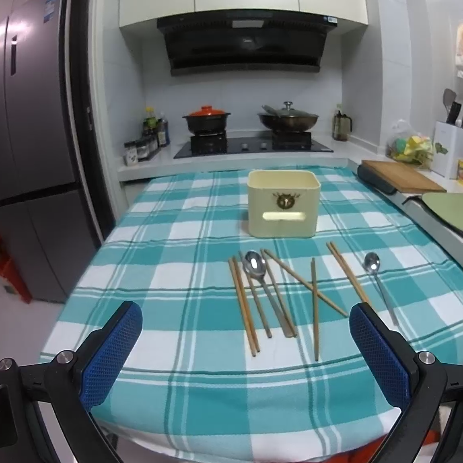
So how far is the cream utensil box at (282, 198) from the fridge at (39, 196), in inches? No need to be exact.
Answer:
around 47 in
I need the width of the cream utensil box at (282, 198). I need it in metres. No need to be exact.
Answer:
around 0.15 m
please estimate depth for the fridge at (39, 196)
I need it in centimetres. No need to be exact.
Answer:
around 93 cm
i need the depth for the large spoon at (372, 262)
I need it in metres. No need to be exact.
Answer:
around 0.45 m
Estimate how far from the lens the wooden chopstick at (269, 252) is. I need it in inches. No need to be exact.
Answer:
around 20 in
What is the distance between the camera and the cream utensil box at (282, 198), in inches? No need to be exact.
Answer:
around 20 in
